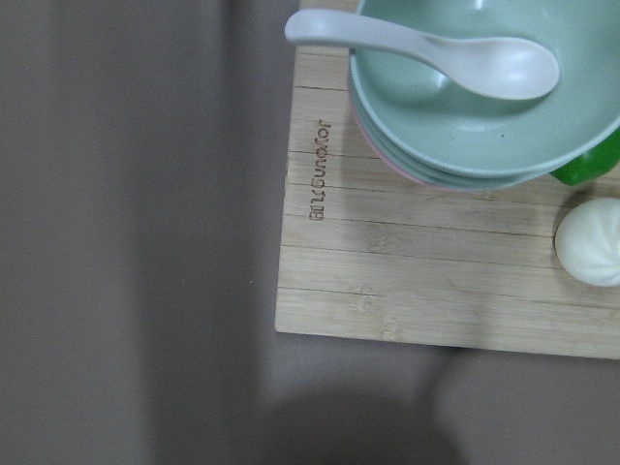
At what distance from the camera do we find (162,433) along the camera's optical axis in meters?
0.351

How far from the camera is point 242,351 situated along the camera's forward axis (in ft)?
1.133

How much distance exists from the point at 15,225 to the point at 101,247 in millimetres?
68

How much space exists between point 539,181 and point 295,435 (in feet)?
0.860

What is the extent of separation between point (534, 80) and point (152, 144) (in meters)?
0.258

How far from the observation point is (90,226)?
1.122 feet

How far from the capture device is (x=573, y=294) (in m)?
0.327

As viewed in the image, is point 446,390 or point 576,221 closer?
point 576,221

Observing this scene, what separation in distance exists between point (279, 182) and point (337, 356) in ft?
0.460

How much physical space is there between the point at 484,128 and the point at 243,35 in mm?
187

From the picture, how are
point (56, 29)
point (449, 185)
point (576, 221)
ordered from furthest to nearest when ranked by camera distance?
point (56, 29)
point (576, 221)
point (449, 185)

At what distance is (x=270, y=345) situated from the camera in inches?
13.56

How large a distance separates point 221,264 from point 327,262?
0.082m

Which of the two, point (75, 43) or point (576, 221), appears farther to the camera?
point (75, 43)

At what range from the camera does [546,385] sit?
0.341 metres

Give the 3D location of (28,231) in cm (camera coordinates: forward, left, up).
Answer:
(34.3, 21.7, 0.0)

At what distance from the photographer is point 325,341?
1.125 ft

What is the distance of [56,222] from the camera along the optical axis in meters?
0.342

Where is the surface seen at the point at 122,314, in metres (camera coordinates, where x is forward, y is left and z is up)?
(0.346, 0.146, -0.064)

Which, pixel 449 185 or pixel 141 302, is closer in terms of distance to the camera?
pixel 449 185

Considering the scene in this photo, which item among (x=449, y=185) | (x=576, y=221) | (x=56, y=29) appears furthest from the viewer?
(x=56, y=29)

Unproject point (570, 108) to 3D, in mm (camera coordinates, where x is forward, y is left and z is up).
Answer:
(231, -134, 63)

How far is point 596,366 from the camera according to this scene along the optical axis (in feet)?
1.114
